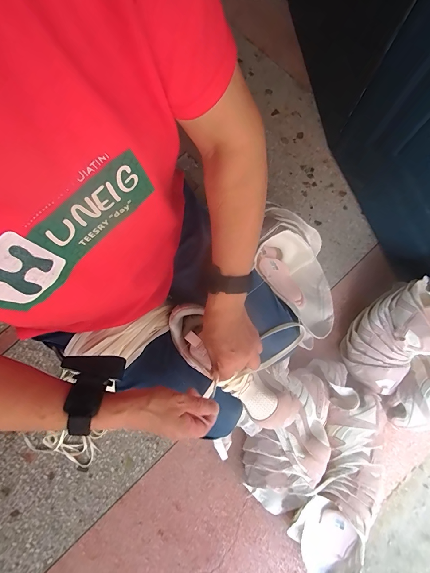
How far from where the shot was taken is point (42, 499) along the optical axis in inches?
33.93

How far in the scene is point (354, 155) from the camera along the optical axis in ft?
3.08

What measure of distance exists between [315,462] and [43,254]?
739 millimetres

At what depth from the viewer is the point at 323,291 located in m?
0.61

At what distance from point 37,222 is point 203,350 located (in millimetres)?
294

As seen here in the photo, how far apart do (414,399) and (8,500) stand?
3.761 ft

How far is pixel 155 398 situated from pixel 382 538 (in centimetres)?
94.2

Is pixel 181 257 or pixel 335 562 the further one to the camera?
pixel 335 562

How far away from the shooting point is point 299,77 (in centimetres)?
116.2

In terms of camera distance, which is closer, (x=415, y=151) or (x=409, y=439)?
(x=415, y=151)

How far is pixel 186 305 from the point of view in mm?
502

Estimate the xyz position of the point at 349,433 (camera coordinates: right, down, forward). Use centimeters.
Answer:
(33.2, 36.5, 75.5)

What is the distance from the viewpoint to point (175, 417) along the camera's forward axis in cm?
35.4

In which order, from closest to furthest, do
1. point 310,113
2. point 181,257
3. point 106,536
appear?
point 181,257 < point 106,536 < point 310,113

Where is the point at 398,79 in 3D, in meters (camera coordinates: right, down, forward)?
(0.432, -0.488, 0.716)

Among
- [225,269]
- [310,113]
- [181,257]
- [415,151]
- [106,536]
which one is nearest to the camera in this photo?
[225,269]

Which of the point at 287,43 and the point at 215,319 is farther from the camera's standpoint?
the point at 287,43

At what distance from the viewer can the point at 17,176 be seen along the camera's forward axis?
20.5 cm

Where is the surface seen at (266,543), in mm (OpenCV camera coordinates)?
(142, 709, 837)

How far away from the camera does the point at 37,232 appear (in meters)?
0.24

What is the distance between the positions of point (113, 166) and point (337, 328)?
0.85 metres

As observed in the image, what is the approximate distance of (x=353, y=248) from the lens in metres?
0.97

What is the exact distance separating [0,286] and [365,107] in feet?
3.16
